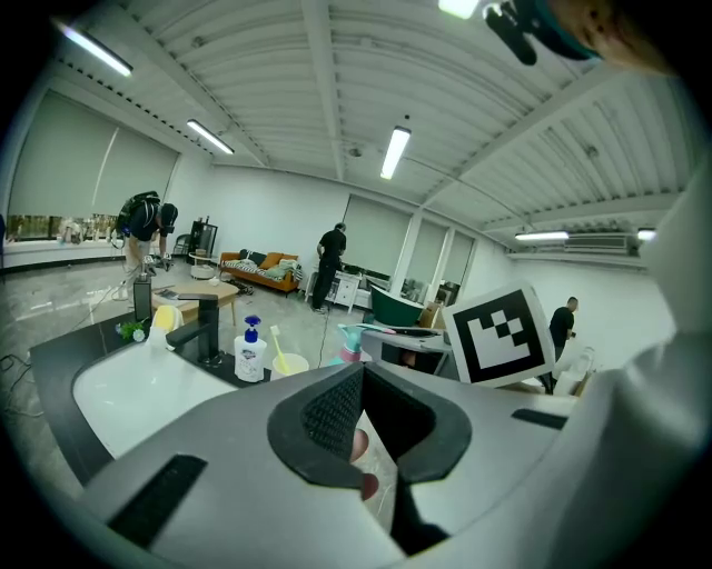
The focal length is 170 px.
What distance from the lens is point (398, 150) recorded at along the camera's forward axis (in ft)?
5.53

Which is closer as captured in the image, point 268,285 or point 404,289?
point 268,285

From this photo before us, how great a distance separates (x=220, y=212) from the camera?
337.0cm

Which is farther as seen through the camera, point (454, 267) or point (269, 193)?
point (454, 267)

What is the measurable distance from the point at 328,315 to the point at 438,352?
2.88 meters

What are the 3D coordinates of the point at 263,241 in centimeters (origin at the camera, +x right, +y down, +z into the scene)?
(-222.9, -96.1, 355.8)

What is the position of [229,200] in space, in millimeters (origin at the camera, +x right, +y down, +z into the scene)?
(-3225, -2063, 3351)

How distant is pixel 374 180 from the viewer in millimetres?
3297

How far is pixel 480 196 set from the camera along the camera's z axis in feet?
8.03

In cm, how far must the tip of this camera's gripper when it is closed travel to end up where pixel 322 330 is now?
232.9

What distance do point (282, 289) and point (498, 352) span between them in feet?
11.00

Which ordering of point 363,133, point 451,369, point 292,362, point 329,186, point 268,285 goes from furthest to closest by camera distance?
point 329,186
point 268,285
point 363,133
point 292,362
point 451,369

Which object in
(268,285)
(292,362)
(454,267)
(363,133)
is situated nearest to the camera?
(292,362)

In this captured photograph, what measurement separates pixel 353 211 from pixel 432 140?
2.26 metres

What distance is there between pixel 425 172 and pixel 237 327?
11.852ft

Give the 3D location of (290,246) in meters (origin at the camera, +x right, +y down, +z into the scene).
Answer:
(-1.531, -0.831, 3.603)

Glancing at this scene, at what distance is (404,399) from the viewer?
0.07 meters

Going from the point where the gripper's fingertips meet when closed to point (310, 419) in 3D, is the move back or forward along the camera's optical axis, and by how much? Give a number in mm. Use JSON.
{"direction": "back", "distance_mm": 45}

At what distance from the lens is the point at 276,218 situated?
3.50 meters

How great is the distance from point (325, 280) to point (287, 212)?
2005mm

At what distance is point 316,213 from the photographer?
11.627ft

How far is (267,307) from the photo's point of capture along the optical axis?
244.8 centimetres

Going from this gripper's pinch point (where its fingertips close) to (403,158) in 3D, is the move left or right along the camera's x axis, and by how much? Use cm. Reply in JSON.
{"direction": "right", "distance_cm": 63.4}

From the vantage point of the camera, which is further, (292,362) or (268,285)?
(268,285)

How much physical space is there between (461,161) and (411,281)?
8.957 ft

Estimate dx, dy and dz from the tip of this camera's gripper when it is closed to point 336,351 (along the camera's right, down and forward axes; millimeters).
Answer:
(-267, 758, 1767)

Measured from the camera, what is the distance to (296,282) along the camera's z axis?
332.2cm
